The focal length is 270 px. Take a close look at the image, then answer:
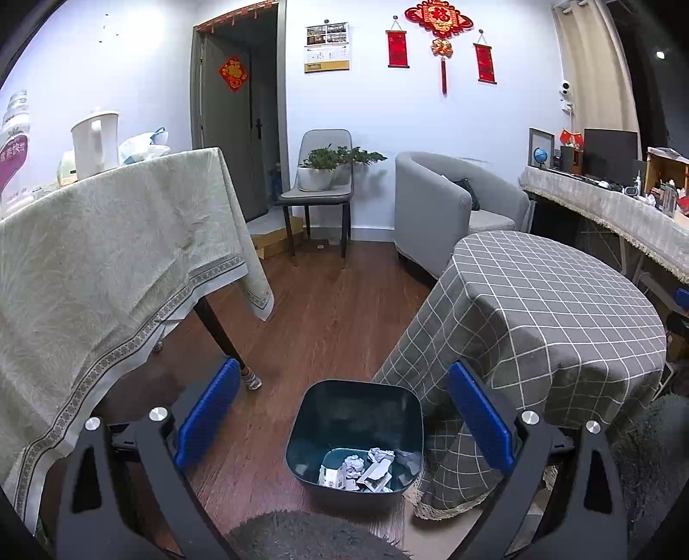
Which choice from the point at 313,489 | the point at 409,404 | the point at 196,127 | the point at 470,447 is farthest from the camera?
the point at 196,127

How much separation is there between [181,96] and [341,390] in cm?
235.7

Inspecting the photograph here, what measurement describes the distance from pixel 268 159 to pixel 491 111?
90.26 inches

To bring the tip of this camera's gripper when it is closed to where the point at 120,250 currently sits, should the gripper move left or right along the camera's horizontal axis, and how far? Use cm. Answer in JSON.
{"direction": "left", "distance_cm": 30.7}

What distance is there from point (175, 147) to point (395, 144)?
1.678 metres

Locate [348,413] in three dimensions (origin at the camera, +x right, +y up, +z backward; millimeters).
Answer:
(13, -287, -542)

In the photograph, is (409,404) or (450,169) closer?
(409,404)

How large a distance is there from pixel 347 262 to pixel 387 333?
0.693 meters

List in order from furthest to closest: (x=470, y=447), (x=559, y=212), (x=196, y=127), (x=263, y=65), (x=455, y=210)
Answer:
1. (x=263, y=65)
2. (x=196, y=127)
3. (x=559, y=212)
4. (x=455, y=210)
5. (x=470, y=447)

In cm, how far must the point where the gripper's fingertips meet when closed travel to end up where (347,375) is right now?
77.9

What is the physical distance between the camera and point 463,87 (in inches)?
50.37

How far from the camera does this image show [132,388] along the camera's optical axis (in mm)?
727

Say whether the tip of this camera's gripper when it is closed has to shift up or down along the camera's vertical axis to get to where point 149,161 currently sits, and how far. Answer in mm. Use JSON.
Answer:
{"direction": "up", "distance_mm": 225}

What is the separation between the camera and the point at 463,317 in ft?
1.131

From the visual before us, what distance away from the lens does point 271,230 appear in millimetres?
2248

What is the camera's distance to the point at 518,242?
1.626 feet

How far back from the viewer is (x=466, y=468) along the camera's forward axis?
285 millimetres

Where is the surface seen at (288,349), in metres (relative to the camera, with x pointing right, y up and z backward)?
(-0.205, -0.245, -0.974)

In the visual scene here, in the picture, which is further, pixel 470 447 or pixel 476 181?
pixel 476 181

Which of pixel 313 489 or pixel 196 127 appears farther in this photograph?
pixel 196 127

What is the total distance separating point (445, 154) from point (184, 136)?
2020 mm

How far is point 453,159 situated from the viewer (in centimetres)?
148.1

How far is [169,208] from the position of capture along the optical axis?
0.359 m

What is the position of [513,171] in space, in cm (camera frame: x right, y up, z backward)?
(124.6, 82.6, -150.0)

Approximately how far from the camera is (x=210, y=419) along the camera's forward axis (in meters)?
0.078

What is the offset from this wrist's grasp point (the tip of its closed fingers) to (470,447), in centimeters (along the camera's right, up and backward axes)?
(18.1, -19.5, -16.0)

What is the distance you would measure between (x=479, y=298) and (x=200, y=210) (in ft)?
1.608
